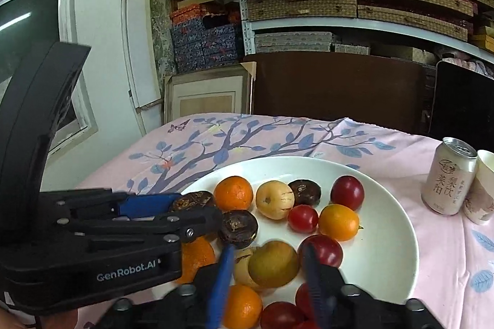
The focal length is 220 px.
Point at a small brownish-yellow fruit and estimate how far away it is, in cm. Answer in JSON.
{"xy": [275, 196], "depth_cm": 22.7}
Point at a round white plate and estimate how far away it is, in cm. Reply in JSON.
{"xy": [381, 258], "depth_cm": 18.4}
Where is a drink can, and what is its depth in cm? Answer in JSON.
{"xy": [453, 170], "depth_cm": 19.3}
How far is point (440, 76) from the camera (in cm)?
59.1
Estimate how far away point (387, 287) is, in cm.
15.2
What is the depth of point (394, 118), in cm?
84.5
